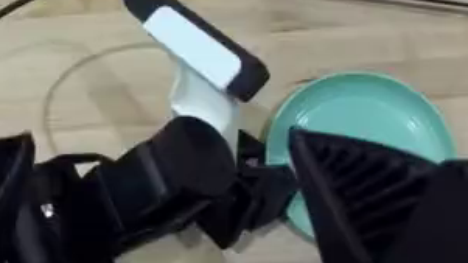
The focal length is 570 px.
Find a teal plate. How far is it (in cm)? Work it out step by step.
Location: (355, 105)
Opposite edges: (273, 119), (441, 115)
Size in the image = √((441 - 273)² + (119 - 115)²) = 168 px
Real size ≈ 16.1 cm
Depth = focal length · real size / size in the image = 570 · 16.1 / 168 = 54.6 cm
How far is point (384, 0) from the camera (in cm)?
62.4
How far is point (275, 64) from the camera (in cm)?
61.0
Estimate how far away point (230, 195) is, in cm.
44.9
